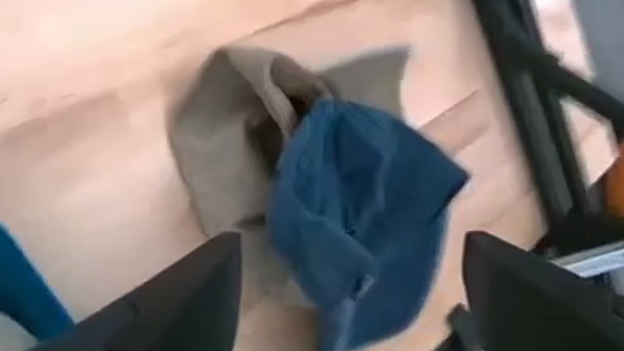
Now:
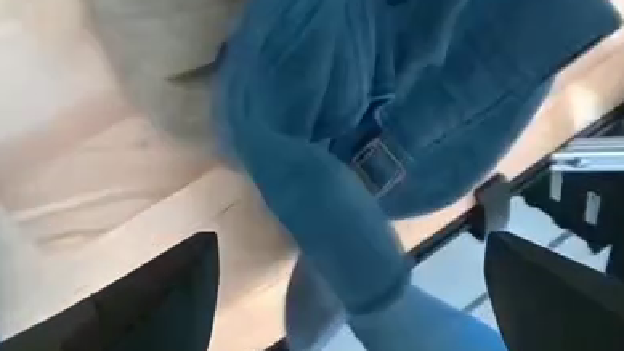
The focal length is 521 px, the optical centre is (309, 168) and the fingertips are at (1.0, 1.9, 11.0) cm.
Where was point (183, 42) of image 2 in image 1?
[242, 203]
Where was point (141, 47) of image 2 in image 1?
[221, 208]
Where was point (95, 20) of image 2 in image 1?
[195, 201]
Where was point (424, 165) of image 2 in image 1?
[386, 286]
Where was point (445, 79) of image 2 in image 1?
[384, 218]
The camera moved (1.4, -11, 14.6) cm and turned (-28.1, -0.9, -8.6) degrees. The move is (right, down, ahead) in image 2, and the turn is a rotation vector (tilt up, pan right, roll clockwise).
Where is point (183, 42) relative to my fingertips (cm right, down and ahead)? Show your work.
Same point in image 1: (242, 203)
Lens distortion: small
With the camera's turn undone = (242, 203) rotated by (28.1, 0.9, 8.6) degrees = (260, -77)
Shift in y = -77 - 42 = -119 px
Pixels from centre = -77 - 168 = -245 px
Depth = (focal length * move down - pixels from centre * move ahead) / shift = (521 * (-11) - (-245) * 14.6) / (-119) = (-5731 - (-3577)) / (-119) = -2154 / (-119) = 18.1 cm
Right of the camera = (x - centre x) * depth / focal length = (183 - 309) * 18.1 / 521 = -4.4 cm
Down from the camera = (y - centre y) * depth / focal length = (42 - 168) * 18.1 / 521 = -4.4 cm
Offset = (right, down, depth) - fingertips = (-4.4, -4.4, 18.1) - (1.0, 1.9, 11.0) = (-5.4, -6.3, 7.1) cm
Between the fingers? no
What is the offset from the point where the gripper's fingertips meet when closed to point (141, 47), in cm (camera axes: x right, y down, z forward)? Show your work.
Same point in image 1: (221, 208)
Lens distortion: small
With the camera's turn undone = (221, 208) rotated by (28.1, 0.9, 8.6) degrees = (237, -75)
Shift in y = -75 - 47 = -122 px
Pixels from centre = -75 - 168 = -243 px
Depth = (focal length * move down - pixels from centre * move ahead) / shift = (521 * (-11) - (-243) * 14.6) / (-122) = (-5731 - (-3547.8)) / (-122) = -2183.2 / (-122) = 17.9 cm
Right of the camera = (x - centre x) * depth / focal length = (141 - 309) * 17.9 / 521 = -5.8 cm
Down from the camera = (y - centre y) * depth / focal length = (47 - 168) * 17.9 / 521 = -4.2 cm
Offset = (right, down, depth) - fingertips = (-5.8, -4.2, 17.9) - (1.0, 1.9, 11.0) = (-6.8, -6.1, 6.9) cm
Between the fingers? no
